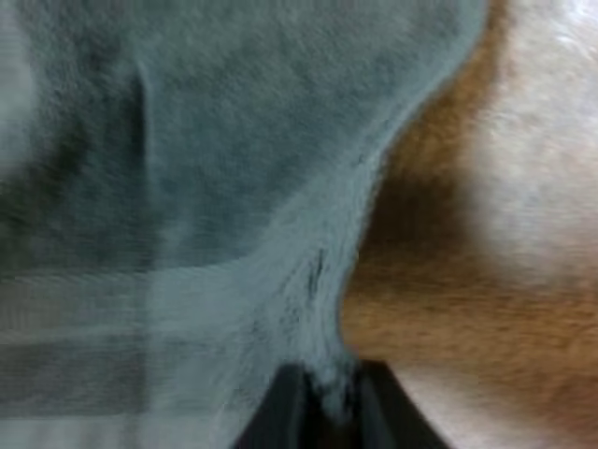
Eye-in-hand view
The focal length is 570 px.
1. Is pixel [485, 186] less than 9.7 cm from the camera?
no
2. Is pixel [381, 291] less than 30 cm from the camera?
yes
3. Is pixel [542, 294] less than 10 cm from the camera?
no
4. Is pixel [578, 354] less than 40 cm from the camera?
yes
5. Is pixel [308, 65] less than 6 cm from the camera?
no
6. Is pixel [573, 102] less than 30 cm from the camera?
yes
